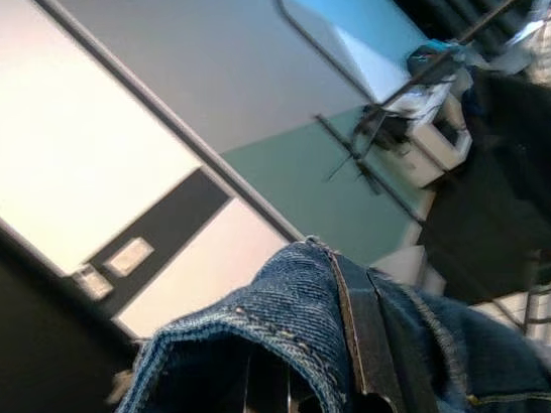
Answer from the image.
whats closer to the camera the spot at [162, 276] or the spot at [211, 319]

The spot at [211, 319]

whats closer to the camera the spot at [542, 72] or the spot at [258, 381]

The spot at [258, 381]

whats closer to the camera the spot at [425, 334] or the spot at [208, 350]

The spot at [208, 350]

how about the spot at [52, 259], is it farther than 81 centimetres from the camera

Yes

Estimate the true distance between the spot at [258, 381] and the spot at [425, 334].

6.9 centimetres

